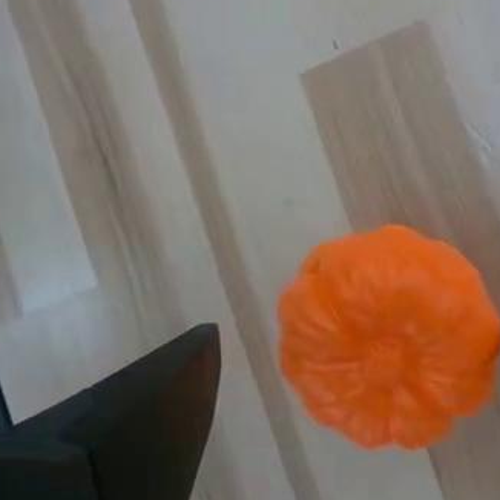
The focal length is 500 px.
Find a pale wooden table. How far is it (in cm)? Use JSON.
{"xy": [105, 160], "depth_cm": 16.2}
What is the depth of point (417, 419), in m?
0.10
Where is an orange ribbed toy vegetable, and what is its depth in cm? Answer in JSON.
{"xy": [390, 338], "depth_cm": 10.4}
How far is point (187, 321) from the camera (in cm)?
15.8
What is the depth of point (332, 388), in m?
0.11
